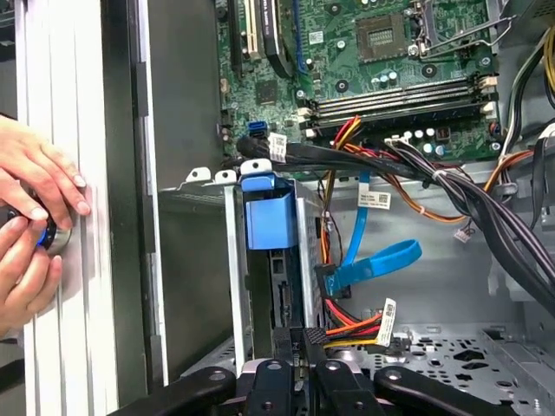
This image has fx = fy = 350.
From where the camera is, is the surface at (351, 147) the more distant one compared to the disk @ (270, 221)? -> Yes
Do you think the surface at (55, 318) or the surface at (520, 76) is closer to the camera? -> The surface at (520, 76)
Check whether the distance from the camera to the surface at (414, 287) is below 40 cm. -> Yes
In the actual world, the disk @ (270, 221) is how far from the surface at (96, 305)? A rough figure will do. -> 31 cm
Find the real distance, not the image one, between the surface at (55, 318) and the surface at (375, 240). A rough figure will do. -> 38 cm
